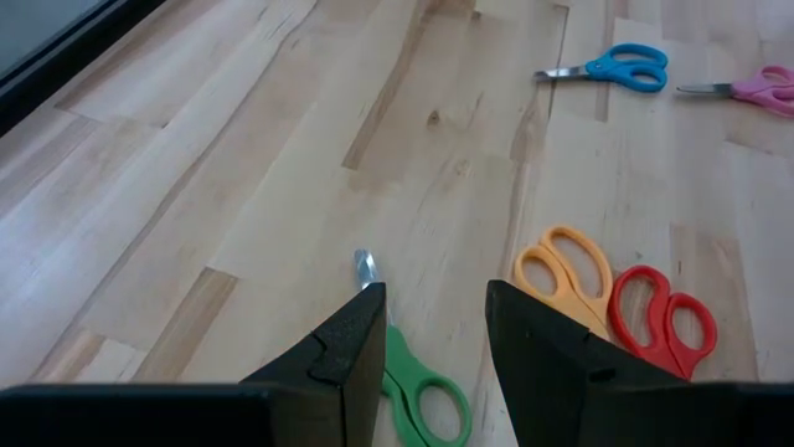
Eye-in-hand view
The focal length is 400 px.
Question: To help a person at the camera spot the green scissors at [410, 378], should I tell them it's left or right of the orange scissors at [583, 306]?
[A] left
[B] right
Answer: A

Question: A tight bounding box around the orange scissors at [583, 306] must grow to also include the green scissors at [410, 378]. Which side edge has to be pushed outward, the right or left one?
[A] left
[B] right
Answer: A

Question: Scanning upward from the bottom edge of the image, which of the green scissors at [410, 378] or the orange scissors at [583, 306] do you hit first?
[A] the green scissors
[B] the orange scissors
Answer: A

